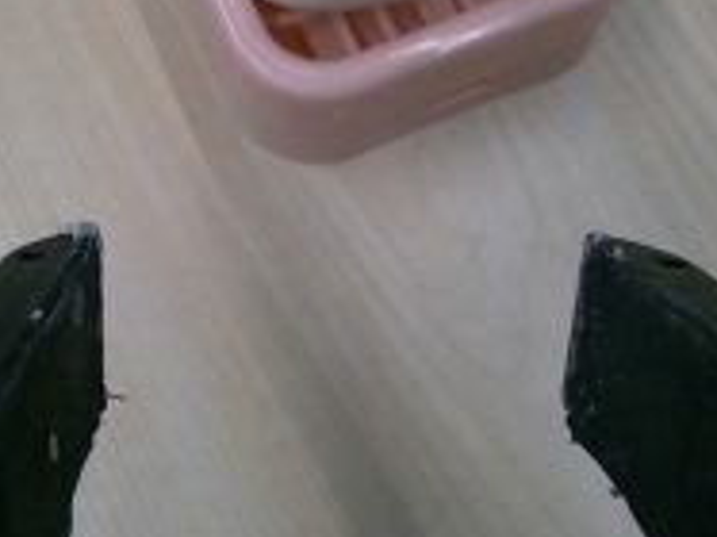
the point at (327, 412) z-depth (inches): 7
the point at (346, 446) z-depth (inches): 7
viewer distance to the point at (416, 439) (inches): 7
